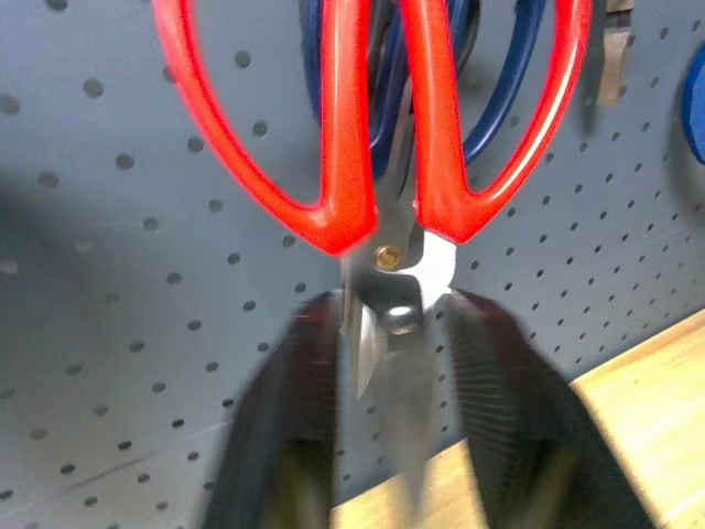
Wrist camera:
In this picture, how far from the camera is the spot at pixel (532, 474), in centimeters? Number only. 6.5
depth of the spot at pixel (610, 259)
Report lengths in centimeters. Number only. 30.1
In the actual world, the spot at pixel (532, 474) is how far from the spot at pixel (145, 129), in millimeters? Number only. 164
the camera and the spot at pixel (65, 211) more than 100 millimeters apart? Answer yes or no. yes
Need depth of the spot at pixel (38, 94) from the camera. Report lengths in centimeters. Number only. 14.4
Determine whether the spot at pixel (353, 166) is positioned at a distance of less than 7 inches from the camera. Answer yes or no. yes
